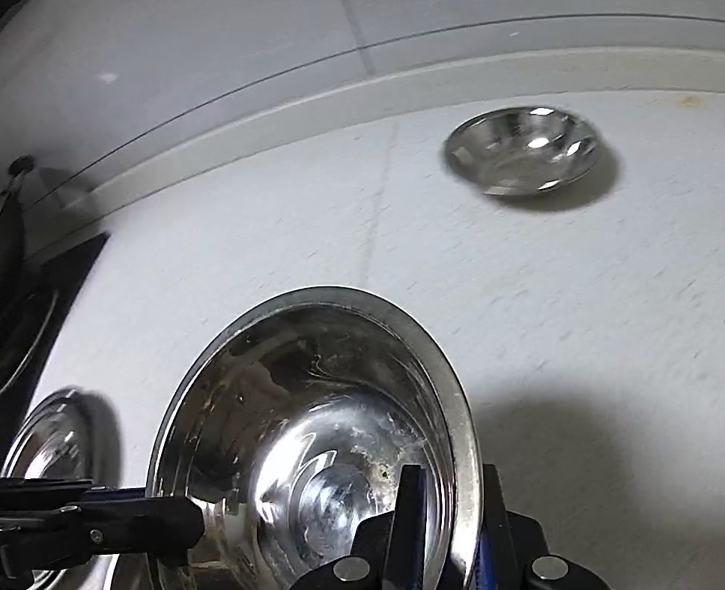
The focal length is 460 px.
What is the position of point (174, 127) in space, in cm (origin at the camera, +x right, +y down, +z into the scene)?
(-27.7, -24.6, 59.6)

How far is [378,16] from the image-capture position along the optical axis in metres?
0.45

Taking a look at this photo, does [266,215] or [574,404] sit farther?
[266,215]

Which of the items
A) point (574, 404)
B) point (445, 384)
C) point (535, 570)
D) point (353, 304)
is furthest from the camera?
point (574, 404)

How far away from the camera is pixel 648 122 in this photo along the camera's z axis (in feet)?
1.21

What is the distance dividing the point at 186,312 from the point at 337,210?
171mm

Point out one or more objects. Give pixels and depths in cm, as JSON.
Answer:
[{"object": "small silver bowl", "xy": [530, 154], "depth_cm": 38.2}, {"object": "white counter", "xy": [661, 307], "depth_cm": 24.2}]

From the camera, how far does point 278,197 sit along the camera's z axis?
0.48 m

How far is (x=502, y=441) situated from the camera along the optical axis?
0.23 meters

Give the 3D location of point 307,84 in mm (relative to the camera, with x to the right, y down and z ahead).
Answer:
(-76, -261, 527)

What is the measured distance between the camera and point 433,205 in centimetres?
37.9

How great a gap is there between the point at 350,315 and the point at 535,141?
31.6cm

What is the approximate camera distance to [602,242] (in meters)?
0.29

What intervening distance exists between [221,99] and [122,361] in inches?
13.91

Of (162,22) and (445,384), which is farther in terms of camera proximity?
(162,22)

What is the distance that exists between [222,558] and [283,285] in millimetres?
253

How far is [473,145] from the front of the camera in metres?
0.39

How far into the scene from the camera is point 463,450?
0.338 feet
